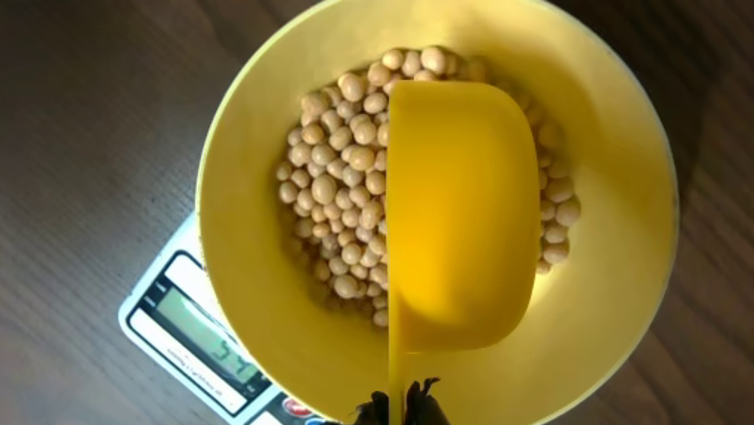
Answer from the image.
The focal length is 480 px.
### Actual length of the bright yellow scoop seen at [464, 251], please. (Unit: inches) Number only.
2.1

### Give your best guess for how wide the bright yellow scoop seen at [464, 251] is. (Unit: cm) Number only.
3.0

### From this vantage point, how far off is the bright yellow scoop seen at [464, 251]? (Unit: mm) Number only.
91

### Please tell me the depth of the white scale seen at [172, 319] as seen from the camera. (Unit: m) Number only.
0.211

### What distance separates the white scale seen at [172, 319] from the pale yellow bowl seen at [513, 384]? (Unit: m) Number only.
0.150

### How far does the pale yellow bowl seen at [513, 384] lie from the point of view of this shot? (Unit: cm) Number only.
14.3

